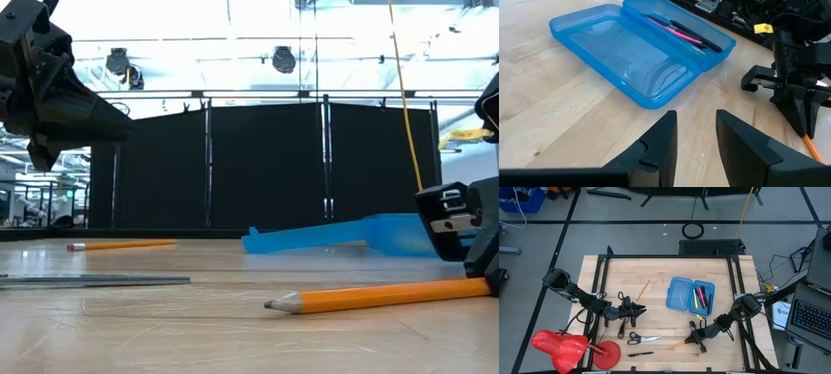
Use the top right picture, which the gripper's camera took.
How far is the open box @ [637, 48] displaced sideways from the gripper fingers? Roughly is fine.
7 centimetres to the left
